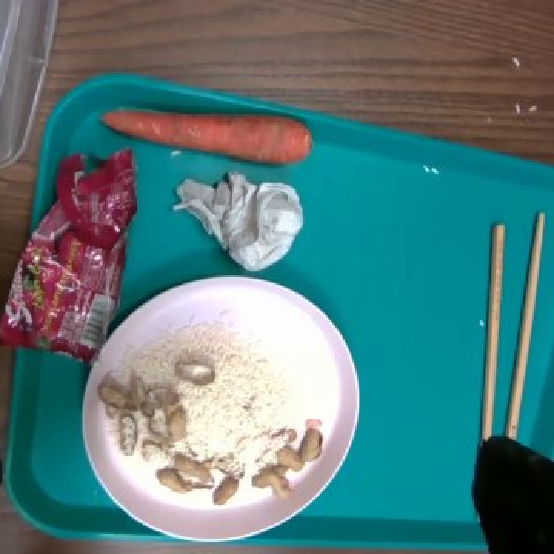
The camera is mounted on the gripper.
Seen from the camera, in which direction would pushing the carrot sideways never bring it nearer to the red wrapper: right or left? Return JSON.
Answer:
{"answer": "right"}
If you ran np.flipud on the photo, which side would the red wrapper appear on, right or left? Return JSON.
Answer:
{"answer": "left"}
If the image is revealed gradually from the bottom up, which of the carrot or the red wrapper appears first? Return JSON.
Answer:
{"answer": "the red wrapper"}
